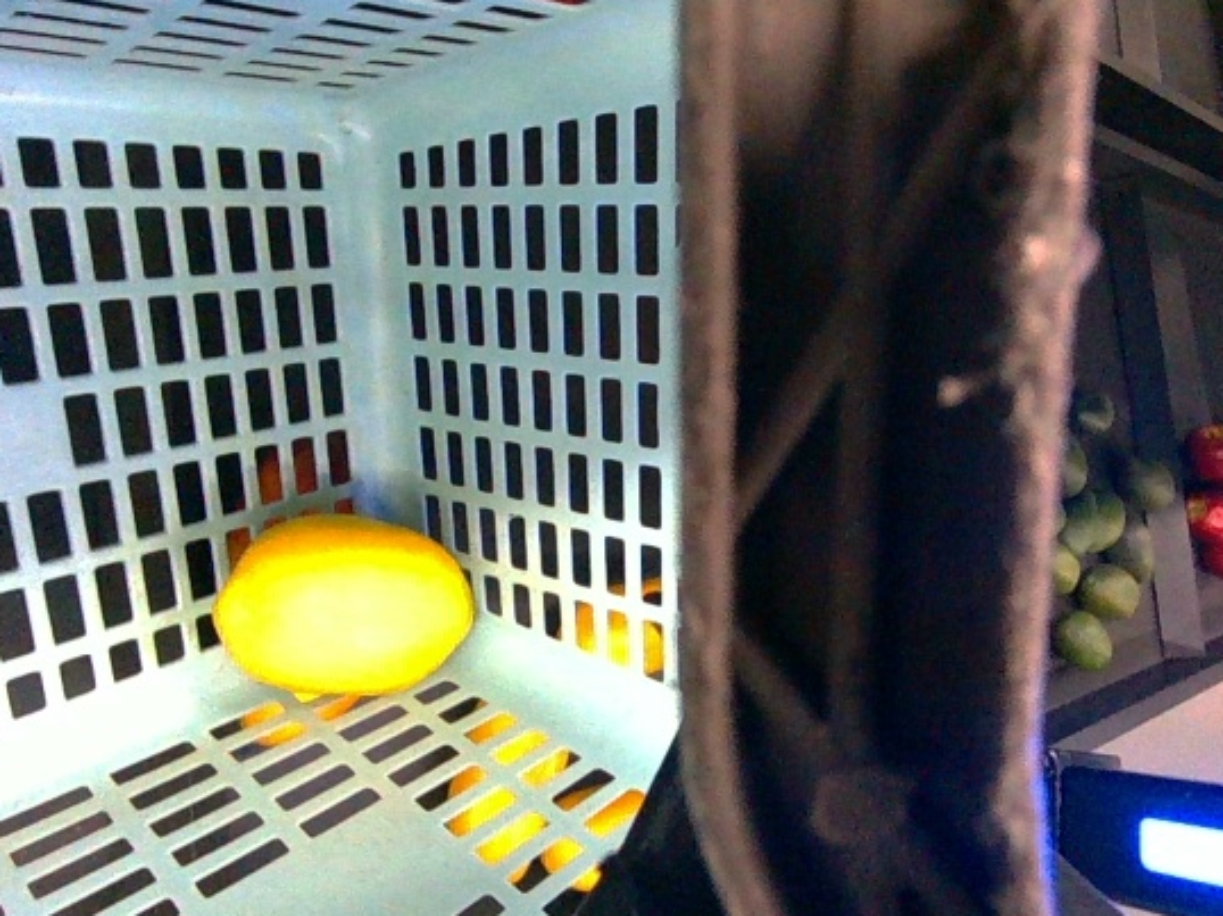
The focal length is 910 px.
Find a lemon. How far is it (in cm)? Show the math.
Position in the image: (348, 601)
Edge pixels: (214, 606), (473, 606)
Apparent span = 473 - 214 = 259 px
Physical span ~ 8.0 cm
Distance = focal length * physical span / apparent span = 910 * 8.0 / 259 = 28.1 cm
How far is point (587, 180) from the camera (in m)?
0.259
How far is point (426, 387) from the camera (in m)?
0.321
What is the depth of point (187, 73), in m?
0.260
